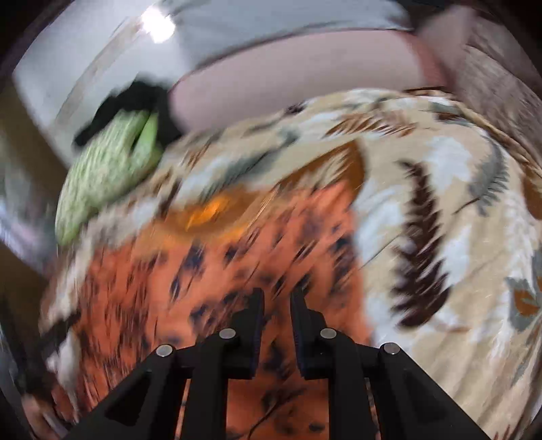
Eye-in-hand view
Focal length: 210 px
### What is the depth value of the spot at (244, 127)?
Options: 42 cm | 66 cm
42 cm

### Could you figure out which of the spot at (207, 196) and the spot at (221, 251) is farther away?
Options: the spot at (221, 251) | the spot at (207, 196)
the spot at (207, 196)

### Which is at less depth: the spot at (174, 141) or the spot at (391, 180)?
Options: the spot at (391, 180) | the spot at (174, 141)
the spot at (391, 180)

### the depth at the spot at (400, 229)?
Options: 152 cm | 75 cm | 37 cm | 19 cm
19 cm

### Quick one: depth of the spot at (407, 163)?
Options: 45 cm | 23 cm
23 cm

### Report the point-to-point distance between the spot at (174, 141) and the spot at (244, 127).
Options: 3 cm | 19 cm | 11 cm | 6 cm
19 cm

